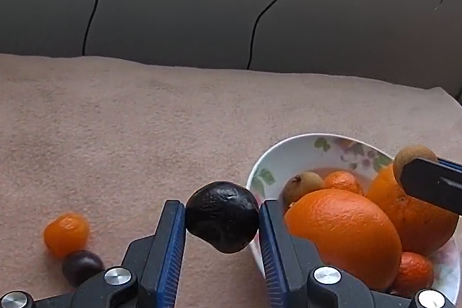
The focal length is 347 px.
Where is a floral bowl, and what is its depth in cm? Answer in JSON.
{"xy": [288, 148], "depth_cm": 25.6}
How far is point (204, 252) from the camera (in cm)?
20.6
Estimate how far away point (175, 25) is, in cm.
45.6
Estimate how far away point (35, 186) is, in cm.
20.5
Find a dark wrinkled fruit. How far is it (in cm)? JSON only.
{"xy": [222, 216], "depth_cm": 11.7}
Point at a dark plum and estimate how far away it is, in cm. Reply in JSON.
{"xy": [82, 266], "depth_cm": 15.8}
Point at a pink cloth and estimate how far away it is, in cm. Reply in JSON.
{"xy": [3, 141], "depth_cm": 21.9}
